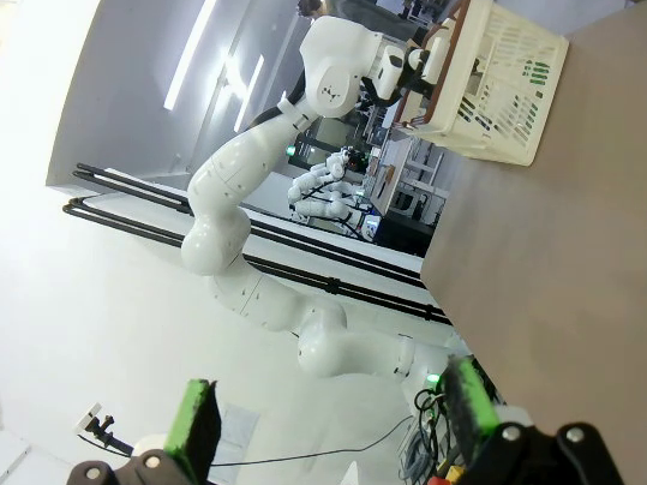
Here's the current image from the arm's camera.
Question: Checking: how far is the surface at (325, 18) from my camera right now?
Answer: That's 0.69 metres.

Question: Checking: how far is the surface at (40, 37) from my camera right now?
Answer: That's 1.65 metres.

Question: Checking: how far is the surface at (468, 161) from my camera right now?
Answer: That's 1.02 metres.

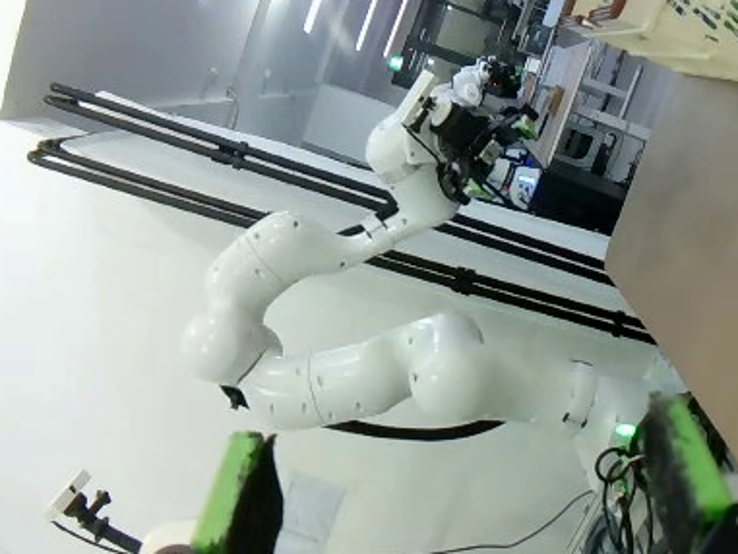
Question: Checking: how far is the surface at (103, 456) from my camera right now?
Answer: That's 2.19 metres.

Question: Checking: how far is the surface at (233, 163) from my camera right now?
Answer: That's 1.62 metres.

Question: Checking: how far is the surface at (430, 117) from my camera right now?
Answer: That's 0.92 metres.

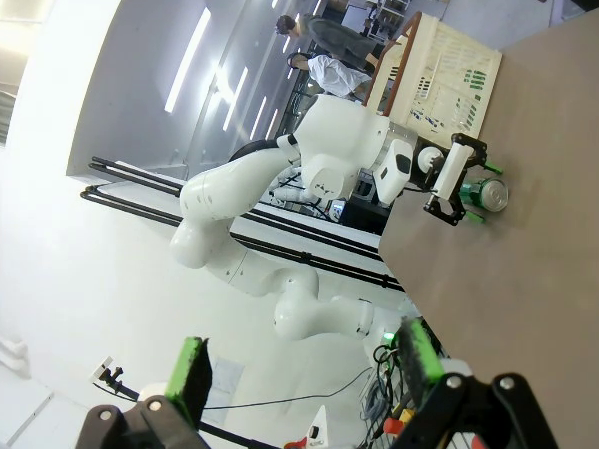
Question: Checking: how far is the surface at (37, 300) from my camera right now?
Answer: That's 1.94 metres.

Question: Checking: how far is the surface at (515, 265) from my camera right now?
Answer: That's 0.44 metres.

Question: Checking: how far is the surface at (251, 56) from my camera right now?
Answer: That's 4.63 metres.

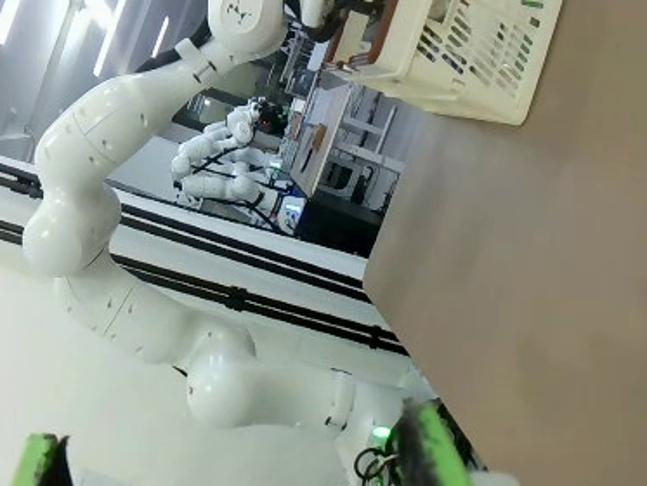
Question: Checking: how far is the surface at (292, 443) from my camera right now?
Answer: That's 2.08 metres.

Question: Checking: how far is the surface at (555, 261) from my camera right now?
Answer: That's 0.57 metres.

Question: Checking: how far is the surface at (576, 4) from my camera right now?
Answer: That's 0.66 metres.

